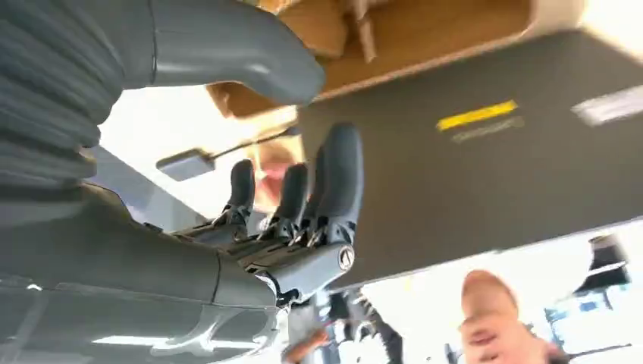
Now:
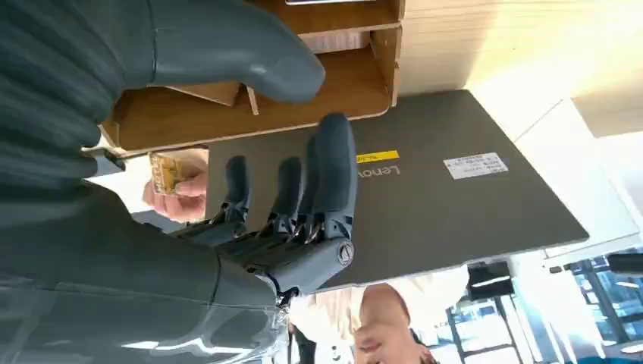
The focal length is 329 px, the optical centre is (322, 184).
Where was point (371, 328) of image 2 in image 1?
[480, 320]
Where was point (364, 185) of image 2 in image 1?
[480, 145]
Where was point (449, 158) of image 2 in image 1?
[579, 103]
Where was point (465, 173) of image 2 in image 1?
[610, 114]
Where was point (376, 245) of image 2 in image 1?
[512, 207]
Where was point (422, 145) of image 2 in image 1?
[541, 94]
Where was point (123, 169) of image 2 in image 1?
[213, 168]
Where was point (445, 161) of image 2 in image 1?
[573, 108]
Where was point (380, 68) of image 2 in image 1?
out of view
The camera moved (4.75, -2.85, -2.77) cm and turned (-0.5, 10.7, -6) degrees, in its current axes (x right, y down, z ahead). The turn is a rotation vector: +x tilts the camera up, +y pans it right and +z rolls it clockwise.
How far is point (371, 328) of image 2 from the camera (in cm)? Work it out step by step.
In image 1: (480, 320)
Lens distortion: small
Corrected for the turn = (480, 320) rotated by (0.5, -10.7, 6) degrees = (396, 320)
Parallax in x = 396 − 371 = 25 px
Pixels from centre = 396 − 322 = 74 px
Depth = (focal length × move right − pixels from centre × move ahead) / parallax = (329 × 4.75 − 74 × (-2.77)) / 25 = (1562.75 − (-204.98)) / 25 = 1767.73 / 25 = 70.7 cm
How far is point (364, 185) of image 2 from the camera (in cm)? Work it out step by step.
In image 1: (480, 145)
Lens distortion: small
Corrected for the turn = (480, 145) rotated by (0.5, -10.7, 6) degrees = (413, 157)
Parallax in x = 413 − 364 = 49 px
Pixels from centre = 413 − 322 = 91 px
Depth = (focal length × move right − pixels from centre × move ahead) / parallax = (329 × 4.75 − 91 × (-2.77)) / 49 = (1562.75 − (-252.07)) / 49 = 1814.82 / 49 = 37.0 cm
